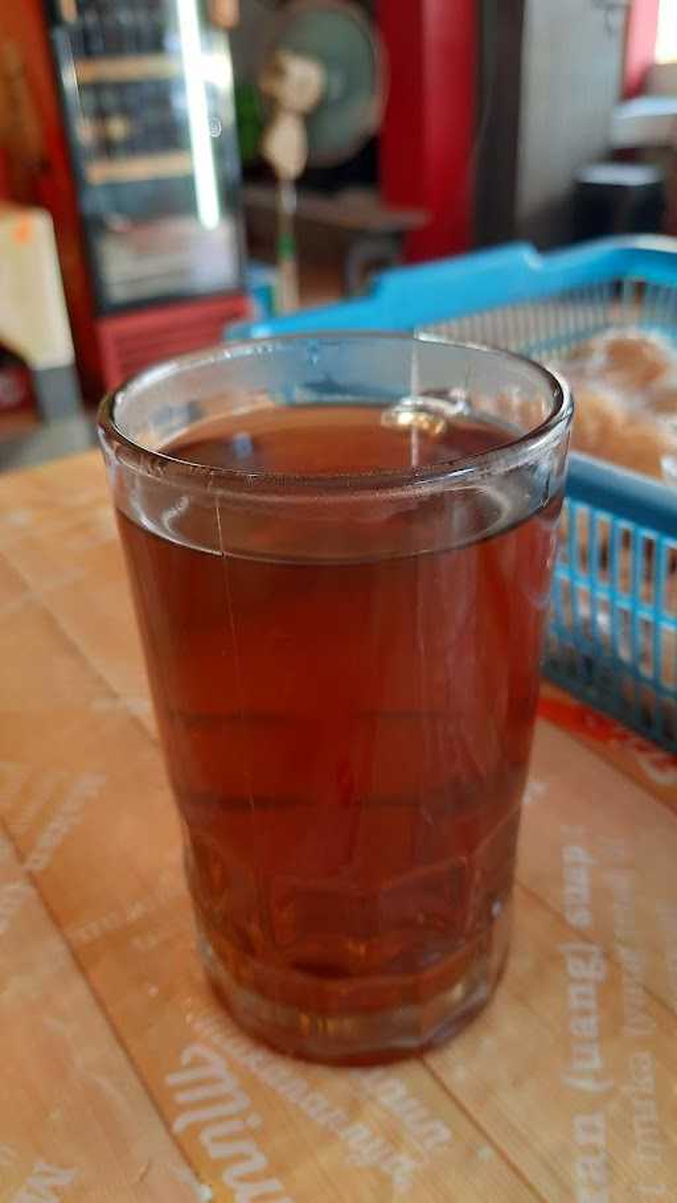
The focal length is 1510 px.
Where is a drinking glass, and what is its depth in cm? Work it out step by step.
Pixel: (343, 661)
Endpoints: (332, 339), (358, 1058)
Apparent size = sqrt((358 - 332)**2 + (1058 - 339)**2) = 719 px
Actual size ~ 13.5 cm
Distance from the camera = focal length * actual size / apparent size = 1510 * 13.5 / 719 = 28.4 cm
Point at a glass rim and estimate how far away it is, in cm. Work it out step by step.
Pixel: (336, 480)
Endpoints: (98, 428), (566, 425)
Apparent size = sqrt((566 - 98)**2 + (428 - 425)**2) = 468 px
Actual size ~ 8.0 cm
Distance from the camera = focal length * actual size / apparent size = 1510 * 8.0 / 468 = 25.8 cm
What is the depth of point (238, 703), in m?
0.275
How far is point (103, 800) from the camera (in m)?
0.386
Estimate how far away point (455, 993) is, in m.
0.312
